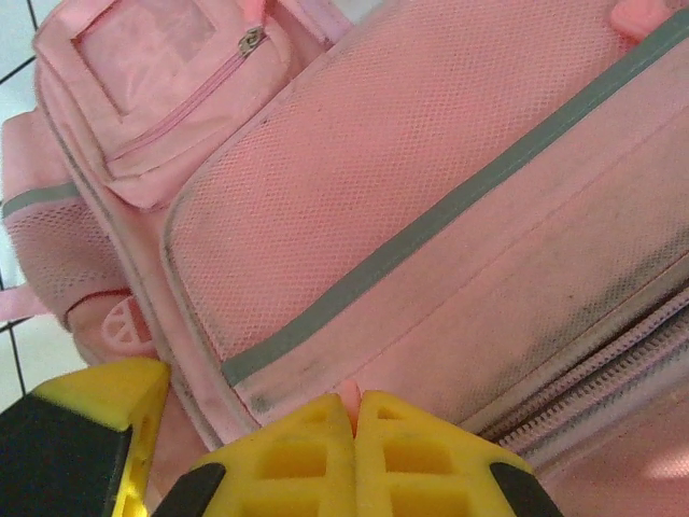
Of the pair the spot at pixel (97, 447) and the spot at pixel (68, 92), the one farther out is the spot at pixel (68, 92).
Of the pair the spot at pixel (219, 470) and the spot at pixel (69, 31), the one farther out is the spot at pixel (69, 31).
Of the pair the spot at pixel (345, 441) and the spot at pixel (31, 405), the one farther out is the spot at pixel (31, 405).
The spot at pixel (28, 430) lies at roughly 123 millimeters from the camera.
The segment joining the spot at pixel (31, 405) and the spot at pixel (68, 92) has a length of 201 millimeters.
